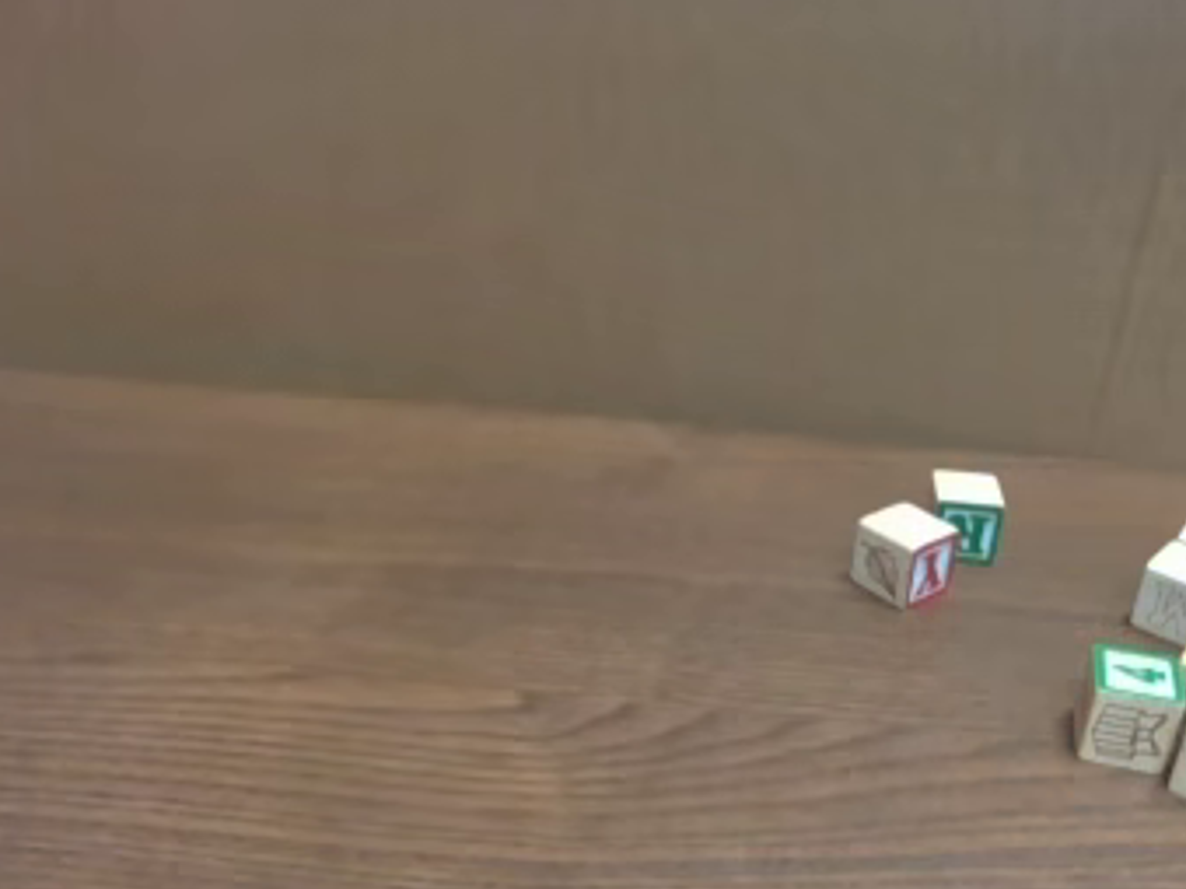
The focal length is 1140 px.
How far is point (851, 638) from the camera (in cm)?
44.9
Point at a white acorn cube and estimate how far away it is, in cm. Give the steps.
Location: (904, 540)
Edge pixels: (854, 546), (950, 565)
Size in the image = √((950 − 854)² + (565 − 546)²) = 98 px
Physical size ≈ 4.0 cm
Depth = focal length × physical size ÷ size in the image = 1140 × 4.0 ÷ 98 = 46.5 cm
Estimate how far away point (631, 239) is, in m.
0.584
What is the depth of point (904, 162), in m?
0.553
